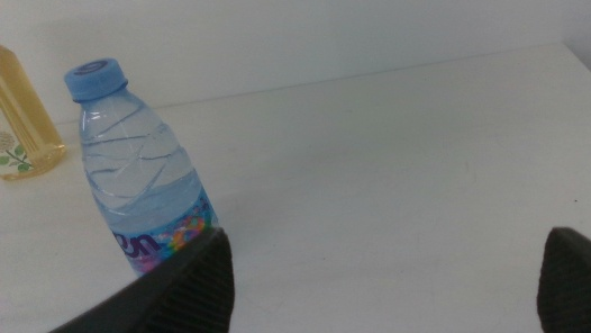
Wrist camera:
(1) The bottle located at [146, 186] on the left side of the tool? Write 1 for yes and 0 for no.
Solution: 1
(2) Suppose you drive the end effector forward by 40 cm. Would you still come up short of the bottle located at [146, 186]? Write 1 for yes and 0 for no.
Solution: 0
